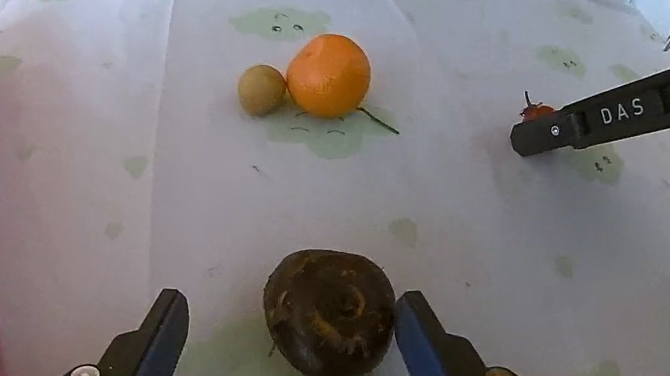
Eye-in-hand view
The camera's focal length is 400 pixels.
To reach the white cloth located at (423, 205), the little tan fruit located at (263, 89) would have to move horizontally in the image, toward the right.
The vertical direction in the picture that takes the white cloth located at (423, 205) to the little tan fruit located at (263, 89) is up.
